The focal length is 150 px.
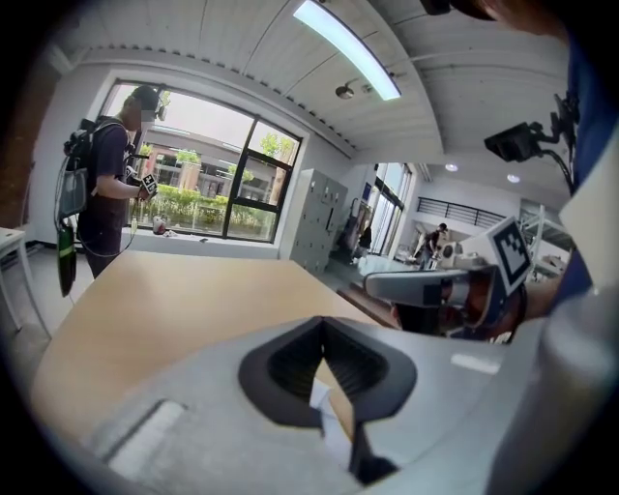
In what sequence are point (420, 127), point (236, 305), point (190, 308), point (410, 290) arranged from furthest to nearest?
point (420, 127) → point (236, 305) → point (190, 308) → point (410, 290)

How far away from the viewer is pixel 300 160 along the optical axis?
2335mm

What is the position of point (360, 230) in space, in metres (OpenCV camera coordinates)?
(1.045, -0.319, 3.242)

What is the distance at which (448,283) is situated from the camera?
3.72 inches

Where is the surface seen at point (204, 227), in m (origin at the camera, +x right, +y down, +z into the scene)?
(-1.770, -0.269, 1.991)

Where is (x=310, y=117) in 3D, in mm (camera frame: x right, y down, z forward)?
(-67, -2157, 1992)

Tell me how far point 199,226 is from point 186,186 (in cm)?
66.0

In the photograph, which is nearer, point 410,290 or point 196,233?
point 410,290

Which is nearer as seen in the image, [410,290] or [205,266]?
[410,290]

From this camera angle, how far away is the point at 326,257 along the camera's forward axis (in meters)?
2.764

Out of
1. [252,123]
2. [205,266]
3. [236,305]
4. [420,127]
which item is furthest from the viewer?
[252,123]

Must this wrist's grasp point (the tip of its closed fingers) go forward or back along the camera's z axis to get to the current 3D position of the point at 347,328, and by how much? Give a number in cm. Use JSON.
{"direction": "back", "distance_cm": 2.7}

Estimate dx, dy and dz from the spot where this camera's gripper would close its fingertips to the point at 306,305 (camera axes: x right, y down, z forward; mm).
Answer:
(-40, 176, 403)

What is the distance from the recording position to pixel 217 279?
49.1cm

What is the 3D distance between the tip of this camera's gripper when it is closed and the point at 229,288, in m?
0.490

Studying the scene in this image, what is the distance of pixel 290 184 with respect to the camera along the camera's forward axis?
2.484 metres

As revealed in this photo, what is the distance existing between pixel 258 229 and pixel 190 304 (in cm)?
240.1

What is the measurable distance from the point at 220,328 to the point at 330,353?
353 mm

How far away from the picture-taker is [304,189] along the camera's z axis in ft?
7.117

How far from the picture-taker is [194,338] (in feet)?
0.775

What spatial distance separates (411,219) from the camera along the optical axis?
5.695 meters

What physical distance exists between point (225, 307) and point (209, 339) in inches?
4.97

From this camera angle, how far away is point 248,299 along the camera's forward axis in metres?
0.450

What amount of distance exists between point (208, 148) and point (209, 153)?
78 mm

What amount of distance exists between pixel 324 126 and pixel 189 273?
2.926m

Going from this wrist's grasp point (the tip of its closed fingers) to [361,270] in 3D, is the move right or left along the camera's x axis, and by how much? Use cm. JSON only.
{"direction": "right", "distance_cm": 102.6}

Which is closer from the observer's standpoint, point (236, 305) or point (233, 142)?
point (236, 305)
